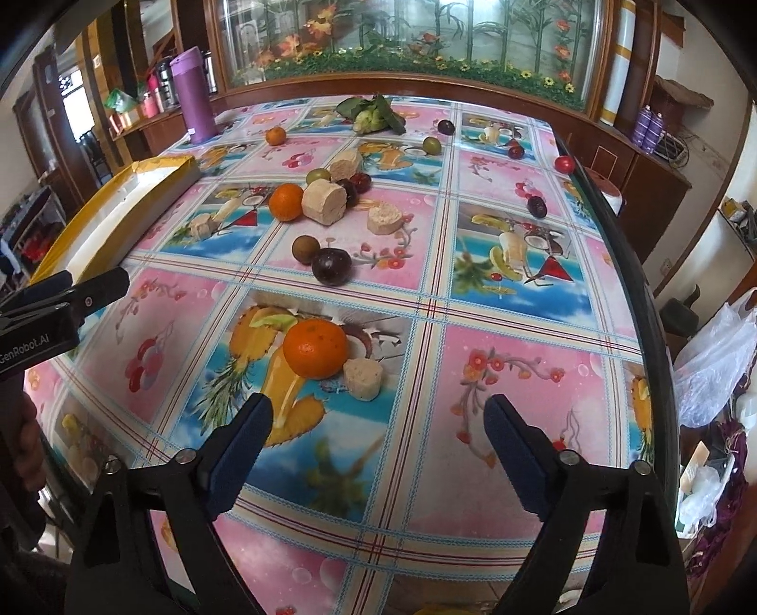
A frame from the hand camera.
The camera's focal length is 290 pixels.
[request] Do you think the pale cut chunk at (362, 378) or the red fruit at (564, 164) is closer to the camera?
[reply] The pale cut chunk.
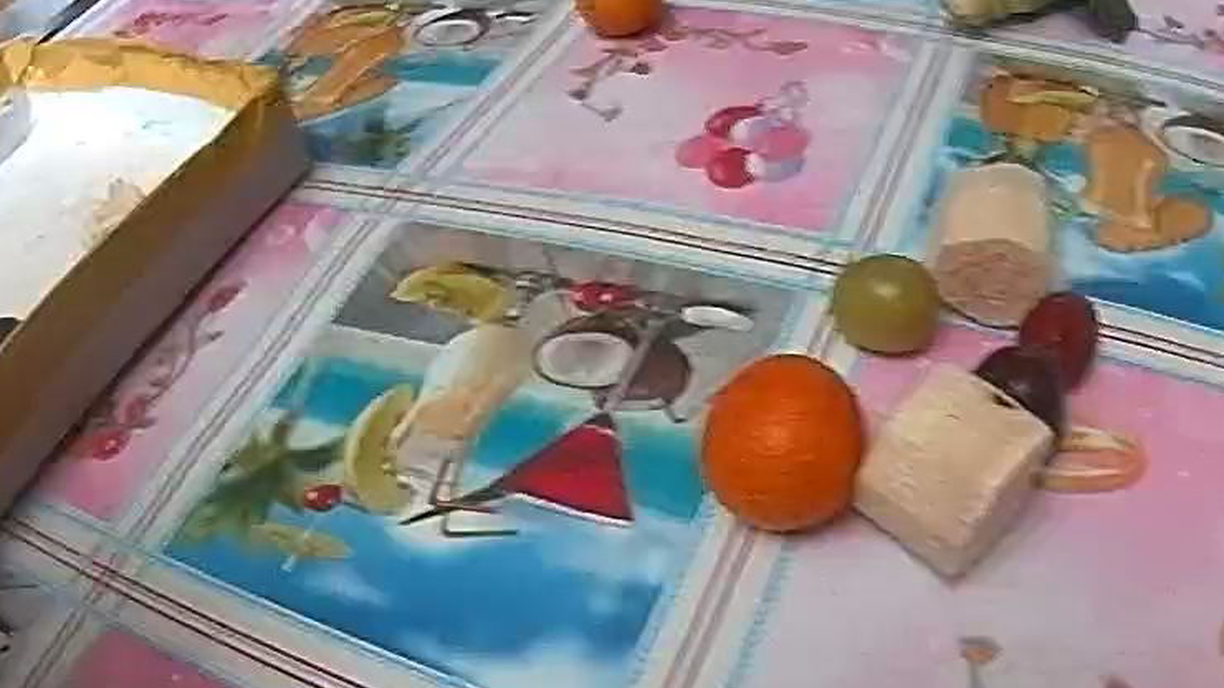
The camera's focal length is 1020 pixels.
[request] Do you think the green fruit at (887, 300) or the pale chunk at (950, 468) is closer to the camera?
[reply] The pale chunk.
